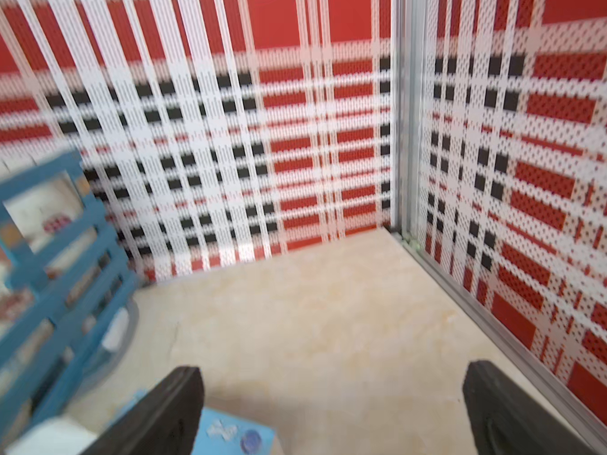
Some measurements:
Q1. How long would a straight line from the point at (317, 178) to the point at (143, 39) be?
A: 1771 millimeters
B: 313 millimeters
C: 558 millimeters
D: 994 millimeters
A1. B

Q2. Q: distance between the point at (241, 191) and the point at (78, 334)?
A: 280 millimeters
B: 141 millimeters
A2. A

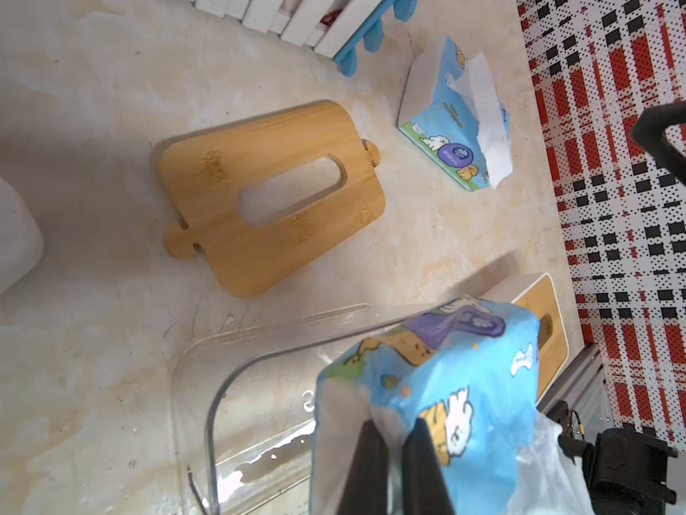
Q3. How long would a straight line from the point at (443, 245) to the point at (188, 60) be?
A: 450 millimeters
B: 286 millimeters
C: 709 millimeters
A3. B

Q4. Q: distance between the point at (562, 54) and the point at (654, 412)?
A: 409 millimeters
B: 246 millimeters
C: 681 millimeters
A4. C

